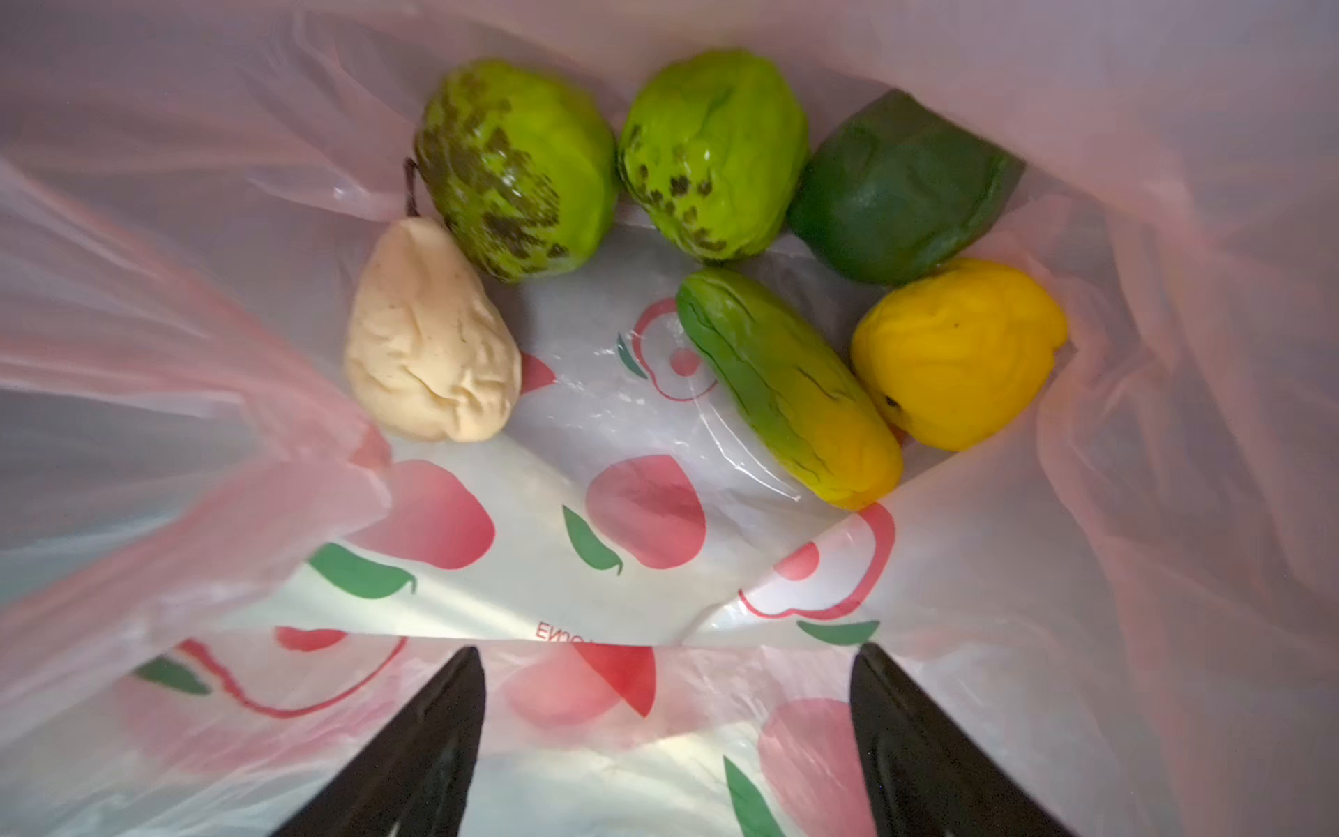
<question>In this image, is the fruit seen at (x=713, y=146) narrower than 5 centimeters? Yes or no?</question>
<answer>no</answer>
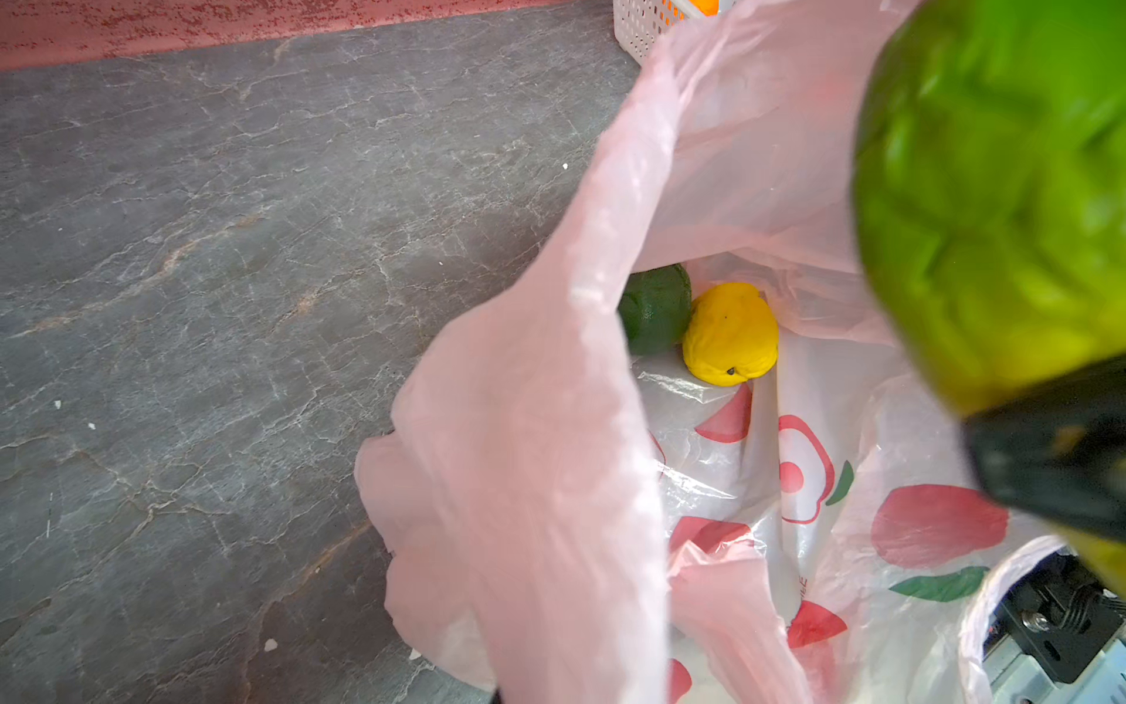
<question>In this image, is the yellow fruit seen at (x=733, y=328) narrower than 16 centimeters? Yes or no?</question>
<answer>yes</answer>
